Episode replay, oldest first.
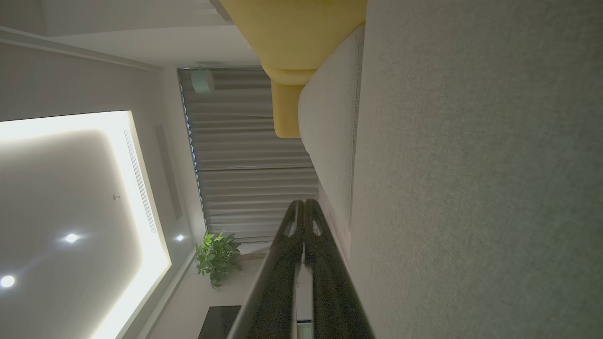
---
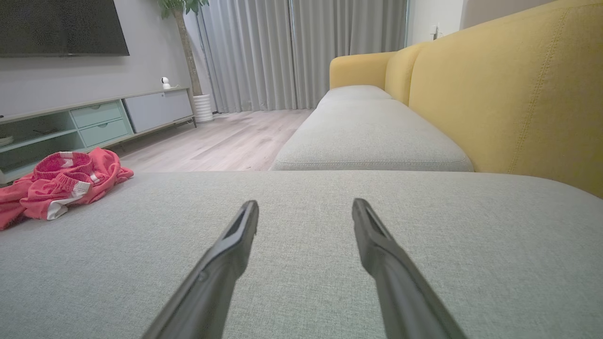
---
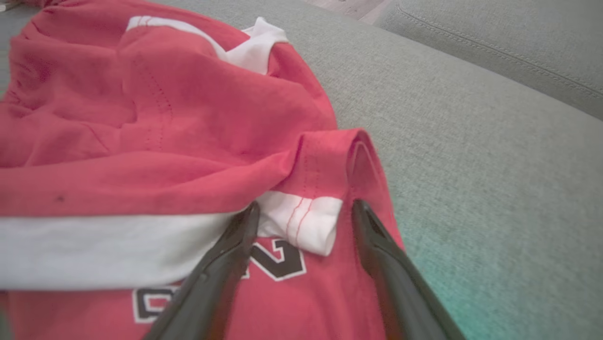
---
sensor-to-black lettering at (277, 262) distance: 0.3 ft
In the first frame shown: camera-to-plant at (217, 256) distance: 11.1 ft
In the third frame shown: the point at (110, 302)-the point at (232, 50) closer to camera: The point at (110, 302)
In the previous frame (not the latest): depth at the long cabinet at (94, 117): 5.9 ft
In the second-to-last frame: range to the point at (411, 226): 0.9 ft
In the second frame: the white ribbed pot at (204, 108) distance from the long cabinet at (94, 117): 5.1 ft
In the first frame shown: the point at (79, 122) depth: 6.5 ft
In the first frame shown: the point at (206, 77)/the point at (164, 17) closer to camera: The point at (164, 17)
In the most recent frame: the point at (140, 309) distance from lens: 0.2 ft
